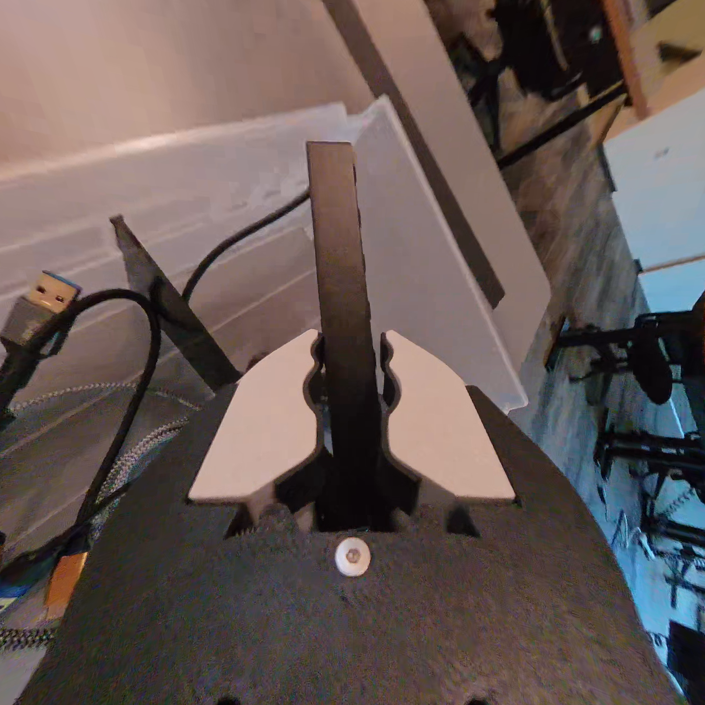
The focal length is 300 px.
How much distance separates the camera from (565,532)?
5.7cm

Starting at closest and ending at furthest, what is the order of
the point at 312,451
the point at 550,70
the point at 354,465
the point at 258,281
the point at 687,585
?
the point at 312,451, the point at 354,465, the point at 258,281, the point at 550,70, the point at 687,585

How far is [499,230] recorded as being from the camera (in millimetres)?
429

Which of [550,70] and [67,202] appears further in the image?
[550,70]

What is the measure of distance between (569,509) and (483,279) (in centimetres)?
37.5

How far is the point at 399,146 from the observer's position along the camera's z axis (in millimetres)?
162

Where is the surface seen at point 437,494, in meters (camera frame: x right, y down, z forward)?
(0.019, 0.031, 0.065)

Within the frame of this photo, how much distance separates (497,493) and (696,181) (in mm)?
4885

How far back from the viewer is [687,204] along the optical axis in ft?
10.35

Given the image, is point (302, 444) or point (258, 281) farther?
point (258, 281)

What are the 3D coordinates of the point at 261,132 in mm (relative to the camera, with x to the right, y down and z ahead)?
(-36, -87, 118)

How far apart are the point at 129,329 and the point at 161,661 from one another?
16.9 cm

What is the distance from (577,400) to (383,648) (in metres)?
2.83

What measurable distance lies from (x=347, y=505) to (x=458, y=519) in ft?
0.20

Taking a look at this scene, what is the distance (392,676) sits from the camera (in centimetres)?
3.8

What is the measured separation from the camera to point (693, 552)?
2791mm

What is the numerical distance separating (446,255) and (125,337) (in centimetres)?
19.1

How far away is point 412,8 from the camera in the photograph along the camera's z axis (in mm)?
361

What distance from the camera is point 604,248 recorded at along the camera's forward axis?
3.10 meters

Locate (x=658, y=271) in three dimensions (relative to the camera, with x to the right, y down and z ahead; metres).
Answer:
(3.739, -0.986, 3.627)

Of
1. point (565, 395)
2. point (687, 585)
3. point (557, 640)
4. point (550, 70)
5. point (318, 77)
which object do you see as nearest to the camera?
point (557, 640)

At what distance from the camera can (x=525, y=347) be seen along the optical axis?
1.444 ft

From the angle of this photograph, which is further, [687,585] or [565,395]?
[687,585]
